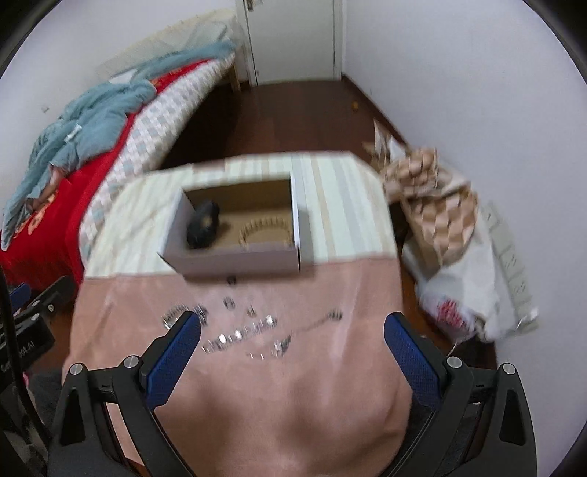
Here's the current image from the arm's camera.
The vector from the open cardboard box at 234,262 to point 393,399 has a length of 10.5 inches.
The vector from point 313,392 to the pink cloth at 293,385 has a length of 1.0 inches.
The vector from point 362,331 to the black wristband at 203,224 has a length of 10.6 inches.
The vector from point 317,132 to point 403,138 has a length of 20.6 inches.
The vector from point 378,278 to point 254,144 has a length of 46.7 inches.
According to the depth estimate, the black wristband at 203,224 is 12.6 inches from the camera.
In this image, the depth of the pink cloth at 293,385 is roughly 9.3 inches.
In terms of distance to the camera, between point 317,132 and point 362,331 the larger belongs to point 317,132.
